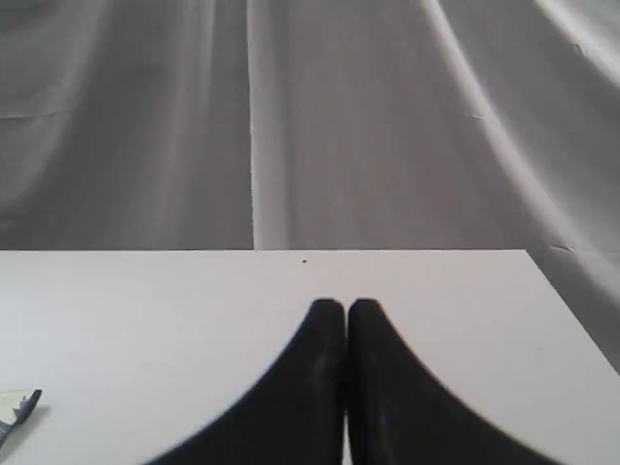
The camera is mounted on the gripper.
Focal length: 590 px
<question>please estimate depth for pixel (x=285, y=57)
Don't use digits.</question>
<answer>One hundred thirty-four centimetres.</answer>
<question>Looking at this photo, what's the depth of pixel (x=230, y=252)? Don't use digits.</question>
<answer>Seventy-two centimetres.</answer>
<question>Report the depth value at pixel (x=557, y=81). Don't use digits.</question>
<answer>One hundred thirty-six centimetres.</answer>
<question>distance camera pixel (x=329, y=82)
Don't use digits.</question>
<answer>One hundred thirty-six centimetres.</answer>
